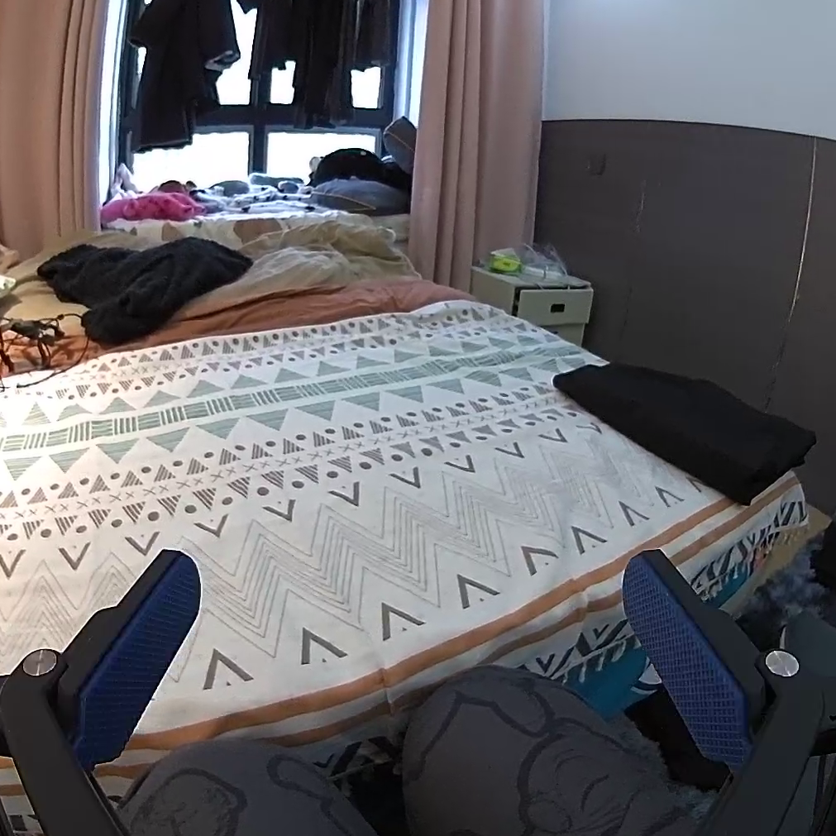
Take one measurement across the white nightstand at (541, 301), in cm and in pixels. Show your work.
Physical span ≈ 51.5 cm
Endpoints: (471, 282), (589, 315)
Span in pixels = √((589 − 471)² + (315 − 282)²) = 123 px
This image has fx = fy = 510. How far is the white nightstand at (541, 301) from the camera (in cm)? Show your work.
Distance from the camera = focal length × physical span ÷ span in pixels = 510 × 51.5 ÷ 123 = 213.5 cm
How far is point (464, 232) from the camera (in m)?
2.003
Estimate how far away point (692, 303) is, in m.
1.623
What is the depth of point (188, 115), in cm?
180.7
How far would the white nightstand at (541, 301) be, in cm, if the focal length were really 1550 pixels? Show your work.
Distance from the camera = focal length × physical span ÷ span in pixels = 1550 × 51.5 ÷ 123 = 649.0 cm
